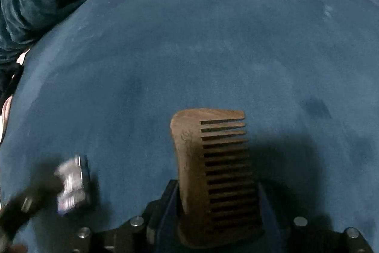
**Question:** Could you tell me the width of the wooden comb at (x=216, y=176)?
a. 4 inches b. 7 inches c. 2 inches
**Answer:** c

